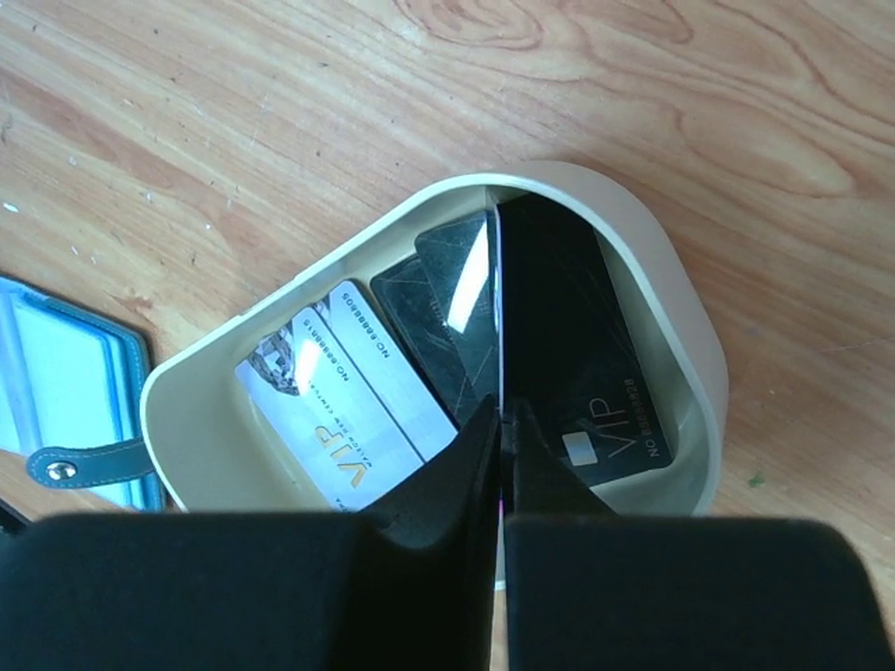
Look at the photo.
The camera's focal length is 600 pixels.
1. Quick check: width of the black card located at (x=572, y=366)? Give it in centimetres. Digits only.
3.3
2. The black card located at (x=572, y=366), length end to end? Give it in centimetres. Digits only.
8.2
